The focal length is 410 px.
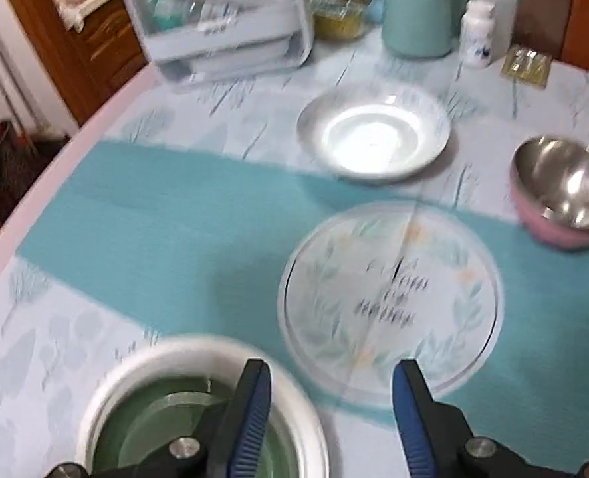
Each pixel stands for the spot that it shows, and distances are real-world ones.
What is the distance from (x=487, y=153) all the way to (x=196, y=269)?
0.348 metres

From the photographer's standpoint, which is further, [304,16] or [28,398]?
[304,16]

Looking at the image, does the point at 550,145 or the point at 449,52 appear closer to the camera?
the point at 550,145

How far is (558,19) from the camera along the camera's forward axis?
19.86 inches

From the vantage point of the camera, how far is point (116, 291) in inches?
16.03

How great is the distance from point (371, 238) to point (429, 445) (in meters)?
0.317

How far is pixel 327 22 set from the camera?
60.7 cm

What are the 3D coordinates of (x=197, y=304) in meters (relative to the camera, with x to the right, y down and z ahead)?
(-0.093, 0.062, 0.380)

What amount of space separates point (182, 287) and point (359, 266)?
175mm

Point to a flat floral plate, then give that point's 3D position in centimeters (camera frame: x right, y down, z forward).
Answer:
(389, 293), at (8.4, 4.8, 35.1)

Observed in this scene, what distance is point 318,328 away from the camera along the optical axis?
34.3 cm

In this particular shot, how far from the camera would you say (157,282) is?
404mm

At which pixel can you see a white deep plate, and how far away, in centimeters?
[374, 133], 47.2 centimeters

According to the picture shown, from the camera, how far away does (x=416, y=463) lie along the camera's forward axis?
0.085 meters

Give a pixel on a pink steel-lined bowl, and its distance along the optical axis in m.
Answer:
(562, 193), 0.339 m

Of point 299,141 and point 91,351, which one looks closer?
point 91,351

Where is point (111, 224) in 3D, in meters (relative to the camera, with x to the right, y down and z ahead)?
(-0.227, -0.021, 0.467)

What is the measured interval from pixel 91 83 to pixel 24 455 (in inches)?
52.51

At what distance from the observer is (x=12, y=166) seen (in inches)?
48.02

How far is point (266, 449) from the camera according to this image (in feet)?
0.911
